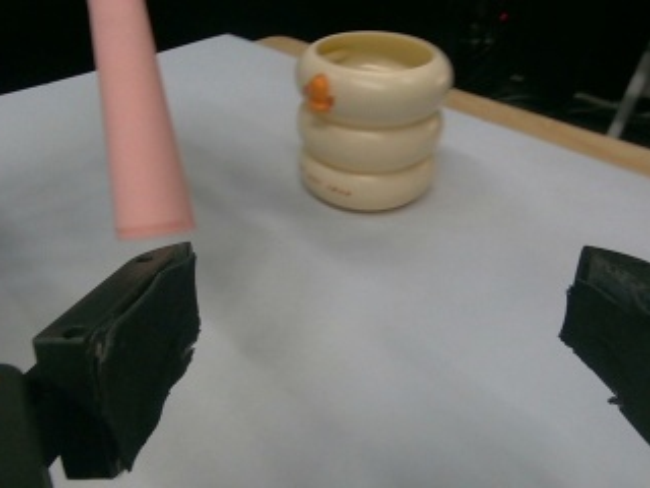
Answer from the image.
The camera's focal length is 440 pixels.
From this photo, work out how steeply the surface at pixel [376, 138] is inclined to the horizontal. Around 72°.
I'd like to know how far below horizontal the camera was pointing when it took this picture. Around 41°.
